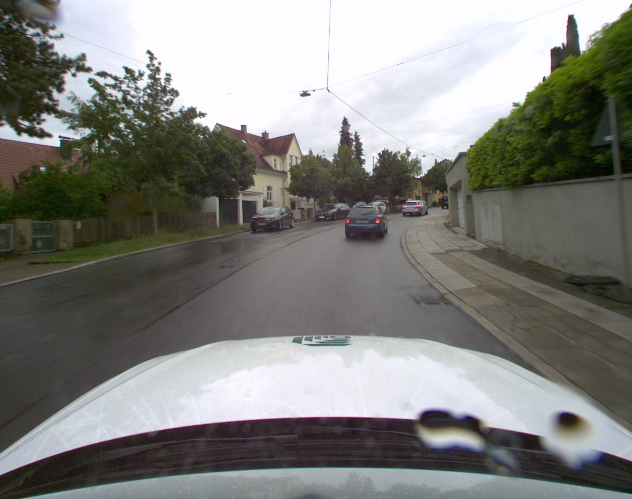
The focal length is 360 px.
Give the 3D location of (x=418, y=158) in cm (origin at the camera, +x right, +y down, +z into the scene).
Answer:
(1815, -1615, 6215)

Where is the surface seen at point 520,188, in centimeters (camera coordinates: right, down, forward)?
(474, -142, 816)

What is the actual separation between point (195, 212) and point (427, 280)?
22662mm

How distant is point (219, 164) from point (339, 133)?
112 ft

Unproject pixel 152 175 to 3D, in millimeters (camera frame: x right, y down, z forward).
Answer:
(-7080, -3181, 15097)

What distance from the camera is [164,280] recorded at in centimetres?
778

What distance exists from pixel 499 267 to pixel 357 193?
34469 millimetres

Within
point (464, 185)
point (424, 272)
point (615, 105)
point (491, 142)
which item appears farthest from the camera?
point (464, 185)

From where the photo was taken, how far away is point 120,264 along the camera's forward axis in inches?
413

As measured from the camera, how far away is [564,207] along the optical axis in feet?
21.4

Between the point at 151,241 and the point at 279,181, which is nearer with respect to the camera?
the point at 151,241

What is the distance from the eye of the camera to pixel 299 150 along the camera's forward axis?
136 ft

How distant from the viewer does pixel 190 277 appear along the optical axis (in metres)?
7.94

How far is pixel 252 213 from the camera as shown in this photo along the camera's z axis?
103 ft

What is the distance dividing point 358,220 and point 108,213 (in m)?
14.0

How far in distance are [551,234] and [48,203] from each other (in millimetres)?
17646

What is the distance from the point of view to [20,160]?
28537mm

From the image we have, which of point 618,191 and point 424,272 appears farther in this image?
point 424,272

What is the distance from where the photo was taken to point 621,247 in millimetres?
4994

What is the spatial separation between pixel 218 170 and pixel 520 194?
14.8 m

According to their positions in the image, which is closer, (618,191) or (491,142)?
(618,191)

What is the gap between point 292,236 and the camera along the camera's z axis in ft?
55.4

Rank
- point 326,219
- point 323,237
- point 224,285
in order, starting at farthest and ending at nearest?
point 326,219, point 323,237, point 224,285
